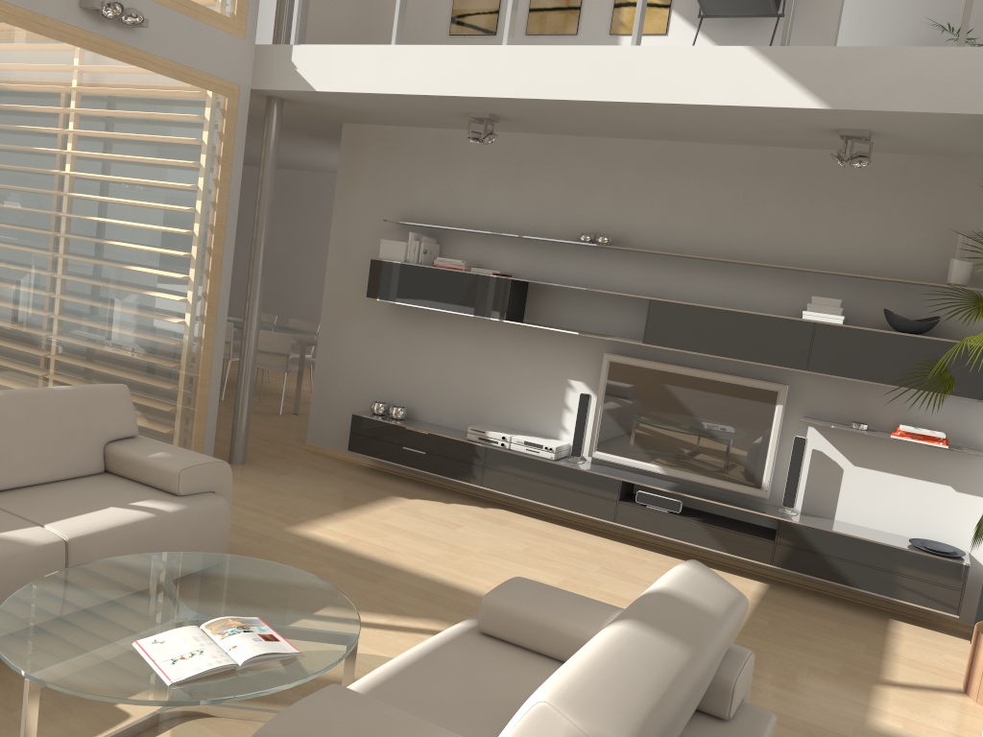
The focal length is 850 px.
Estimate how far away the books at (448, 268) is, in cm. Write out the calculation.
Opposite edges: (432, 265), (469, 269)
Real span ~ 27.3 cm
Apparent span = sqrt((469 - 432)**2 + (269 - 265)**2) = 37 px
Distance = focal length * real span / apparent span = 850 * 27.3 / 37 = 627.2 cm
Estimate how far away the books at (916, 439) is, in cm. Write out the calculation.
Opposite edges: (891, 434), (947, 443)
Real span ~ 33.1 cm
Apparent span = sqrt((947 - 891)**2 + (443 - 434)**2) = 57 px
Distance = focal length * real span / apparent span = 850 * 33.1 / 57 = 493.6 cm
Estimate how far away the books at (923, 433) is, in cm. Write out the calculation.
Opposite edges: (896, 430), (947, 439)
Real span ~ 30.1 cm
Apparent span = sqrt((947 - 896)**2 + (439 - 430)**2) = 52 px
Distance = focal length * real span / apparent span = 850 * 30.1 / 52 = 492.0 cm
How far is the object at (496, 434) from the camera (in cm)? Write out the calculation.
Opposite edges: (467, 429), (520, 433)
Real span ~ 38.0 cm
Apparent span = sqrt((520 - 467)**2 + (433 - 429)**2) = 53 px
Distance = focal length * real span / apparent span = 850 * 38.0 / 53 = 609.4 cm
